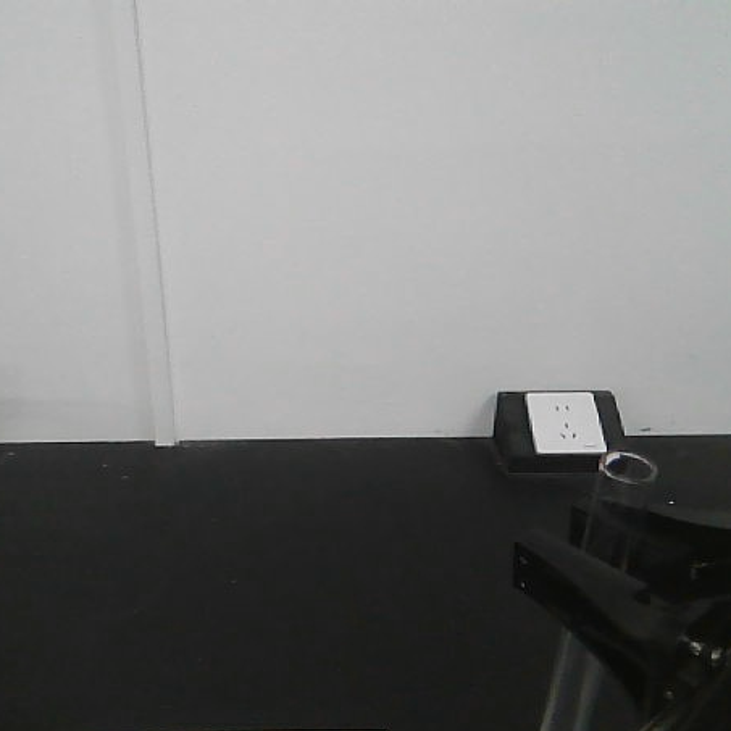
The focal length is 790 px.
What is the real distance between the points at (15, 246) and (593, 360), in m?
0.732
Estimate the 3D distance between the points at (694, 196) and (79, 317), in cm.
75.0
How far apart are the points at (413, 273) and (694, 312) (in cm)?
36.1
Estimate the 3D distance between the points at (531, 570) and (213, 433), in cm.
79.3
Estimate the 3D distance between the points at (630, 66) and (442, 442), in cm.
49.2
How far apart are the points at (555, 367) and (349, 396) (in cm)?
26.7
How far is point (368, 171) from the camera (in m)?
0.908
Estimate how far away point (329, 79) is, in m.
0.869
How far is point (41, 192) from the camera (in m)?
0.923
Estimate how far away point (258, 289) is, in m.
0.969
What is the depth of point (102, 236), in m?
0.935
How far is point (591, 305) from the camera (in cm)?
98.7
